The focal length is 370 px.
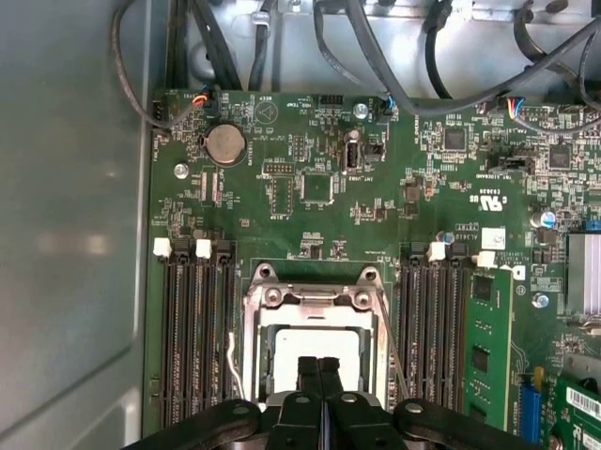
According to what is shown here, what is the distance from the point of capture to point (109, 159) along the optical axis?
161mm

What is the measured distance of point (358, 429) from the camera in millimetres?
93

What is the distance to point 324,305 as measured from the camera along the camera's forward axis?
0.626 feet

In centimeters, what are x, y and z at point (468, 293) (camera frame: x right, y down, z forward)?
(8.8, 3.3, 19.1)

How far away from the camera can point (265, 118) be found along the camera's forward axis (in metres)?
0.199

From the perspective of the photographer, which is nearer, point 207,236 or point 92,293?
point 92,293

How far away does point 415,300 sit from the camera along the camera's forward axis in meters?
0.196

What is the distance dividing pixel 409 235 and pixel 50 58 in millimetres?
172

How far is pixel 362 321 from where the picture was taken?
0.191 m

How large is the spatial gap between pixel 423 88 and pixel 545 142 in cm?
7.2

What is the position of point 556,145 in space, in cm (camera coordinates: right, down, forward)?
(14.1, -4.6, 20.1)

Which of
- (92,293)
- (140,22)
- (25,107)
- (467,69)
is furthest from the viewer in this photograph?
(467,69)

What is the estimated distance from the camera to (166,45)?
0.690ft

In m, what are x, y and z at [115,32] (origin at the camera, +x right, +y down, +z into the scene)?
(-0.078, -0.084, 0.157)

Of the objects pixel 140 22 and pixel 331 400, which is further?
pixel 140 22

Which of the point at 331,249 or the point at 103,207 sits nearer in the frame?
the point at 103,207

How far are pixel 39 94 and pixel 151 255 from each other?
0.320 feet

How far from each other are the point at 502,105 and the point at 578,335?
130mm

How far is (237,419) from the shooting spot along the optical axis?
10.1cm

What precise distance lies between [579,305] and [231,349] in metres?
0.182

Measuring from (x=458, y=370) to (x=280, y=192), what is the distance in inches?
5.21

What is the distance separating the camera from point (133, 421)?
0.193 metres

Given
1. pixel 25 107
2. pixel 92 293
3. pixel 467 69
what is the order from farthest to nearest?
1. pixel 467 69
2. pixel 92 293
3. pixel 25 107
